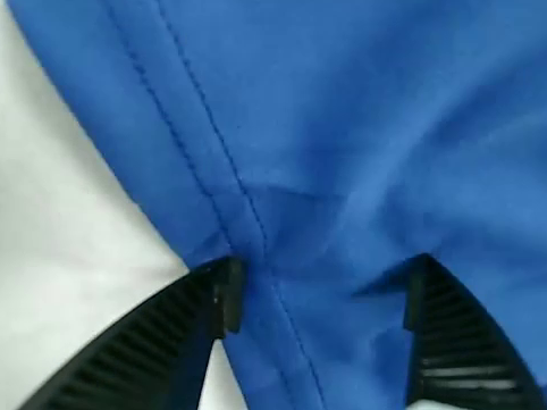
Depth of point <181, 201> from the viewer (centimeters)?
11.6
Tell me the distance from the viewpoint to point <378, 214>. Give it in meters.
0.122
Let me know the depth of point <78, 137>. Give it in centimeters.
10.5
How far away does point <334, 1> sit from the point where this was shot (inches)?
3.8
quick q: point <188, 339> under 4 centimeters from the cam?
no
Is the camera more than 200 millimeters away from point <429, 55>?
no
